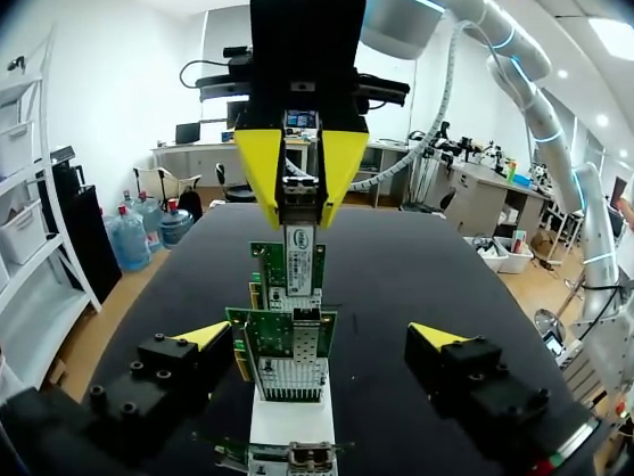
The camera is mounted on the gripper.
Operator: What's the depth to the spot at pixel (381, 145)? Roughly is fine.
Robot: 231cm
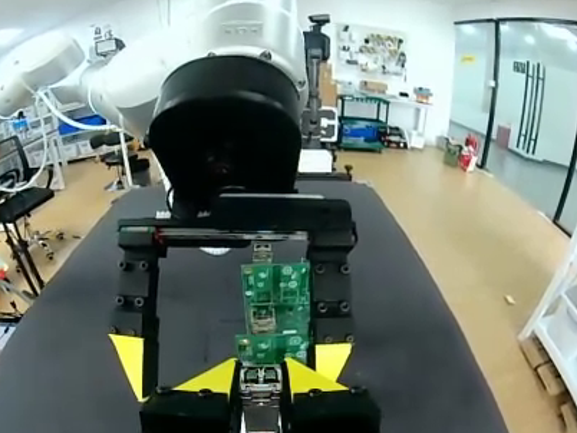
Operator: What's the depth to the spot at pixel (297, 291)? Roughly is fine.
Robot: 26cm
